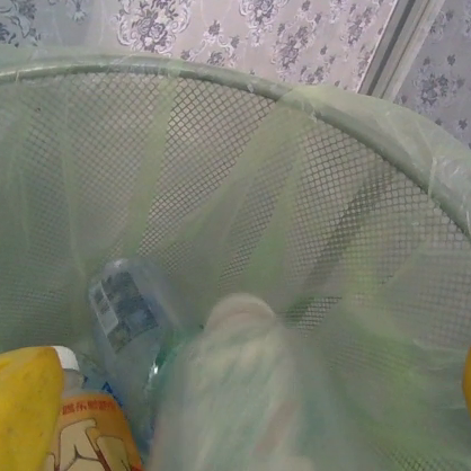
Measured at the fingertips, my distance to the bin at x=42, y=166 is 16.5 centimetres.
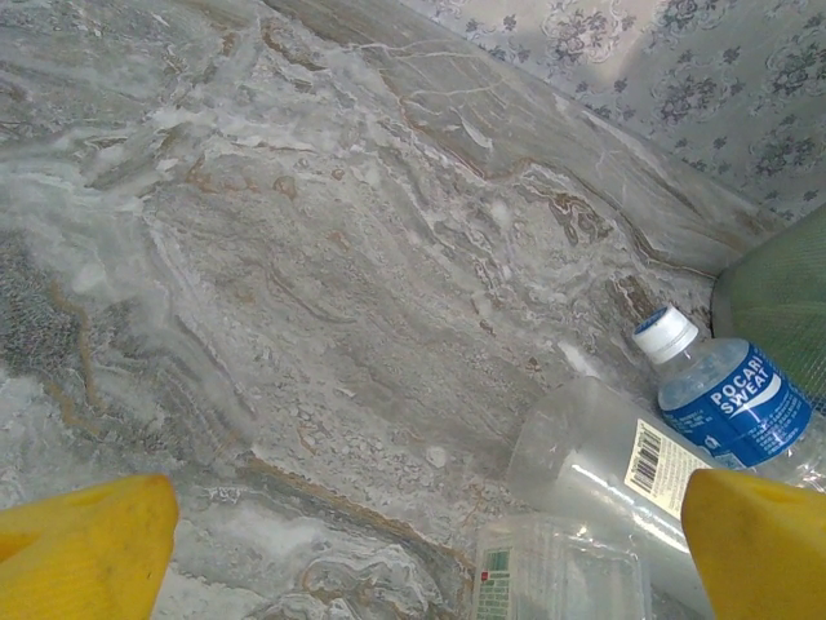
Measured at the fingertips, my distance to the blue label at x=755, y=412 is 24.1 centimetres.
